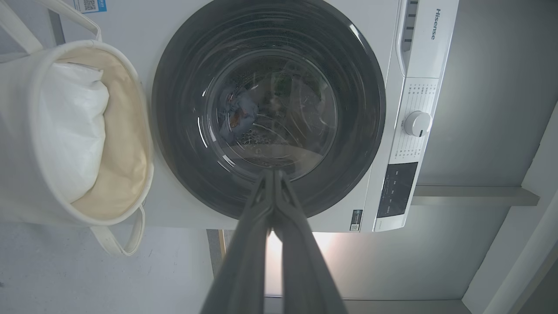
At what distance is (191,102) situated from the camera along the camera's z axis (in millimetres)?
448

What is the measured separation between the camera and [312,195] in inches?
18.70

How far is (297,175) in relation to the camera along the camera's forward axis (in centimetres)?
50.3

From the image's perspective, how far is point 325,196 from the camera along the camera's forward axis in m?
0.457

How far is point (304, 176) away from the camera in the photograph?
1.628 ft
